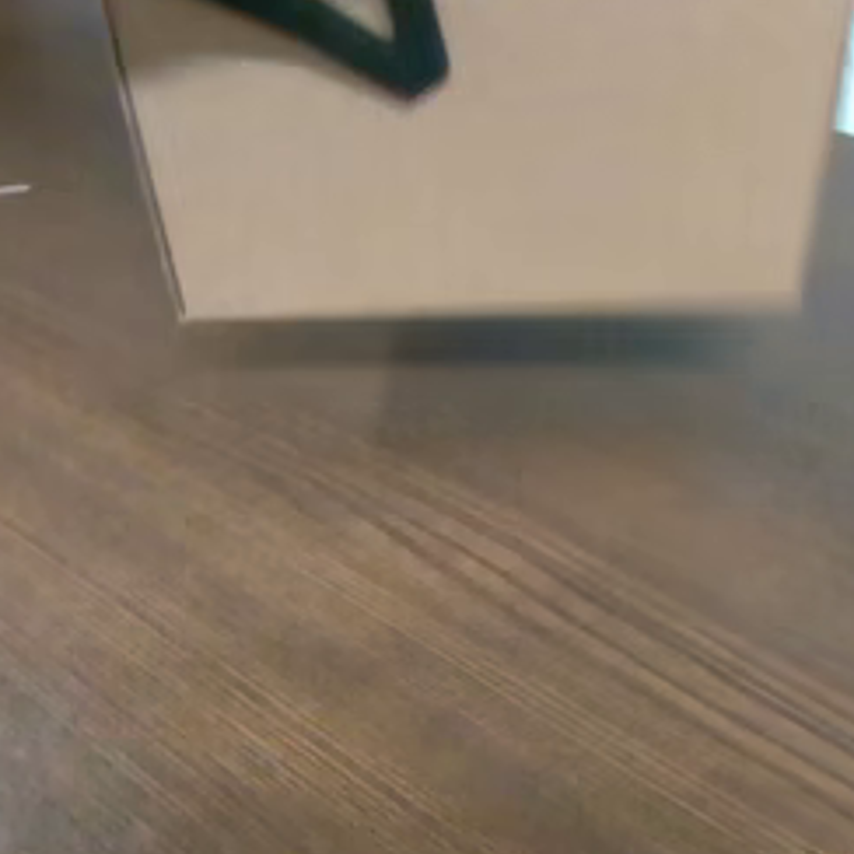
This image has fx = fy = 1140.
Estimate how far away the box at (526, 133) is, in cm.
30.6
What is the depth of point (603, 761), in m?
0.295
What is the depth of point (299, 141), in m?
0.302
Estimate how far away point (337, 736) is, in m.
0.297
